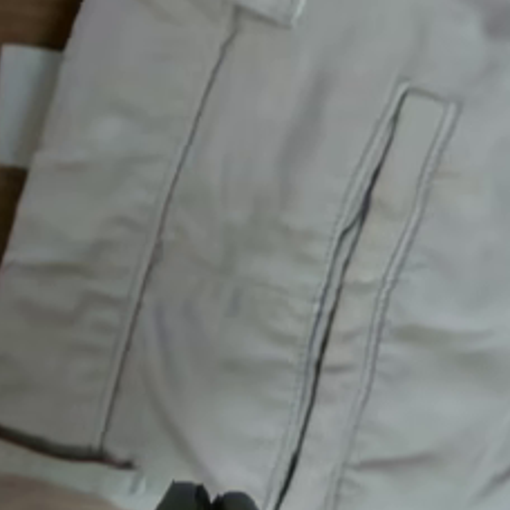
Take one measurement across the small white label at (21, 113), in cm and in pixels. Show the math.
Actual size: about 3.7 cm
Opposite edges: (14, 166), (31, 47)
Size in pixels = sqrt((31 - 14)^2 + (166 - 47)^2) = 120 px
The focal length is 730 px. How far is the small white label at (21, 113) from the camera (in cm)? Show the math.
Distance = focal length * actual size / size in pixels = 730 * 3.7 / 120 = 22.5 cm
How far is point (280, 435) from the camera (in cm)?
21.1
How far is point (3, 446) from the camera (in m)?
0.203
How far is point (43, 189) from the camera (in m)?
0.196
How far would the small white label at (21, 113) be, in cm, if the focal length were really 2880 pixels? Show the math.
Distance = focal length * actual size / size in pixels = 2880 * 3.7 / 120 = 88.8 cm
